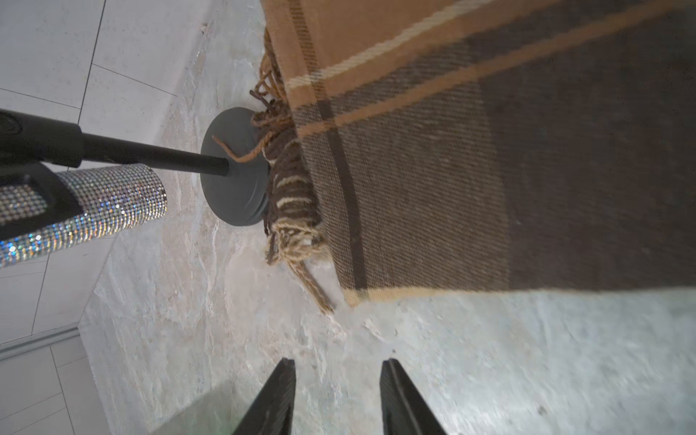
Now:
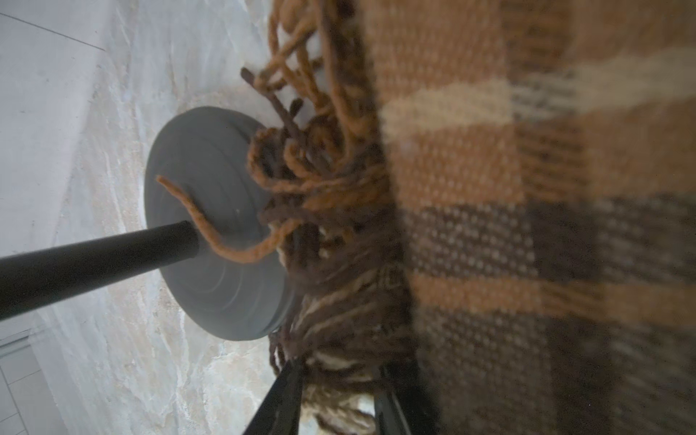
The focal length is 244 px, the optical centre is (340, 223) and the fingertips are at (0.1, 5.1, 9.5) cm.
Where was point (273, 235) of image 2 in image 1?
[260, 142]
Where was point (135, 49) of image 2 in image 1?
[198, 90]
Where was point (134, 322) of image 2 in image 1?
[180, 258]
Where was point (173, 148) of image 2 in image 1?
[219, 128]
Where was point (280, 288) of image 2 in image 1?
[266, 173]
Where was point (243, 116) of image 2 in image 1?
[250, 110]
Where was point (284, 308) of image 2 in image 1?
[267, 186]
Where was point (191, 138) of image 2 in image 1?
[227, 119]
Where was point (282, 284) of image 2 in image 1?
[267, 170]
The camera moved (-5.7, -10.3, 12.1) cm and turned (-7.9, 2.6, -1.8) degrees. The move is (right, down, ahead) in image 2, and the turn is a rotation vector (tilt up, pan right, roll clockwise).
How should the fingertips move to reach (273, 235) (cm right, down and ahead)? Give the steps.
Same point in image 1: (260, 142)
Lens distortion: small, but non-square pixels can throw off triangulation
Depth by eye ≈ 9.1 cm
Right of the camera = (x − centre x) × depth / focal length = (273 − 340) × 9.1 / 244 = -2.5 cm
Down from the camera = (y − centre y) × depth / focal length = (235 − 223) × 9.1 / 244 = 0.4 cm
Offset = (right, down, depth) − fingertips = (-2.5, 0.4, 9.1) − (0.1, 5.1, 9.5) = (-2.6, -4.7, -0.4) cm
Between the fingers? no
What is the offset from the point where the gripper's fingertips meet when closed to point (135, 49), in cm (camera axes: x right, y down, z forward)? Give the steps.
Same point in image 1: (198, 90)
Lens distortion: small
Without the rotation = (198, 90) rotated by (7.9, -2.6, 1.8) degrees = (174, 32)
Parallax in x = 174 − 135 = 39 px
Pixels from centre = 174 − 340 = -166 px
Depth = (focal length × move right − pixels from centre × move ahead) / parallax = (244 × (-5.7) − (-166) × 12.1) / 39 = (-1390.8 − (-2008.6)) / 39 = 617.8 / 39 = 15.8 cm
Right of the camera ≈ -13.3 cm
Down from the camera ≈ -10.6 cm
Offset = (right, down, depth) − fingertips = (-13.3, -10.6, 15.8) − (0.1, 5.1, 9.5) = (-13.4, -15.7, 6.3) cm
Between the fingers? no
